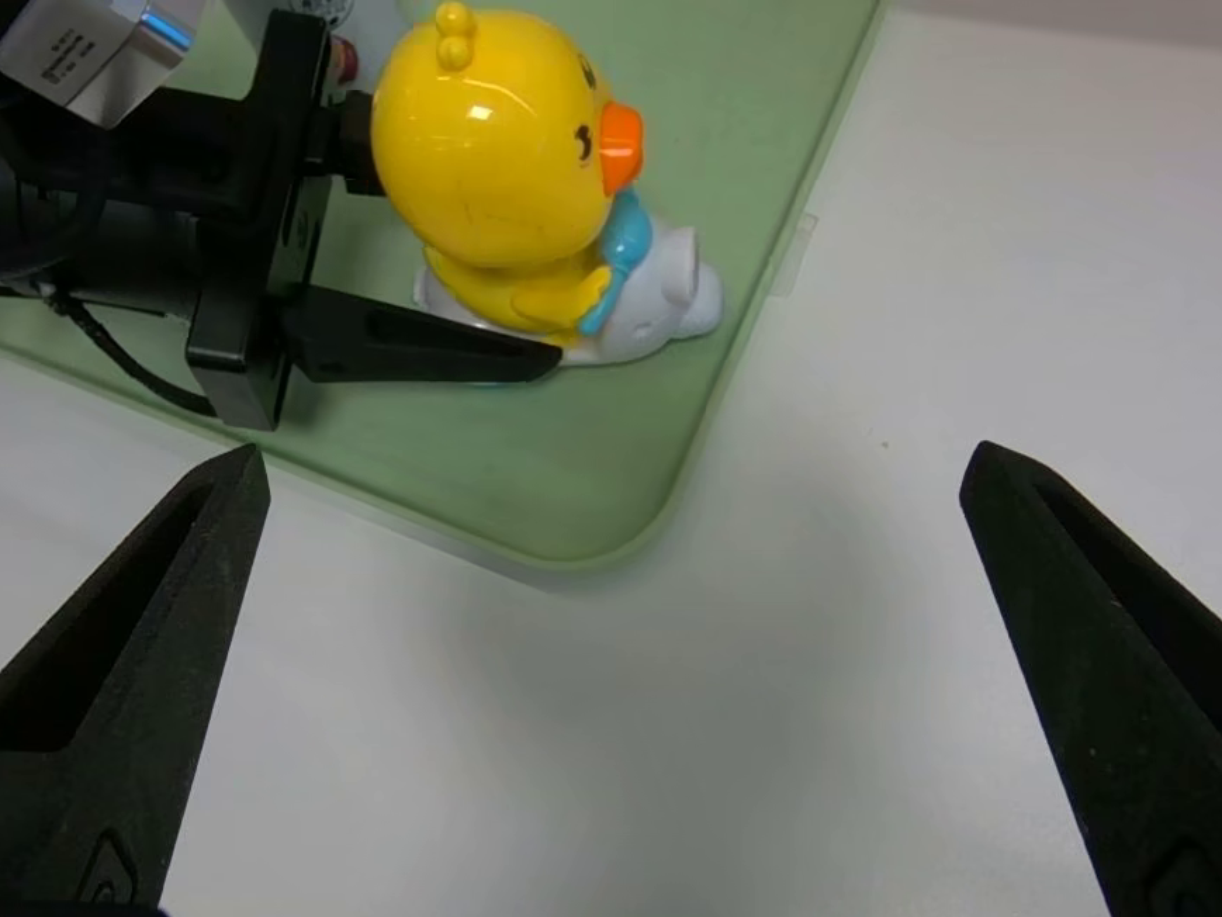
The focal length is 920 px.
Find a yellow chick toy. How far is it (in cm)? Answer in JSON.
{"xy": [504, 135], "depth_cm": 19.6}
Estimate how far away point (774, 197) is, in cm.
29.2
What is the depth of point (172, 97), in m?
0.23
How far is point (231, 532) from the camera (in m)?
0.11
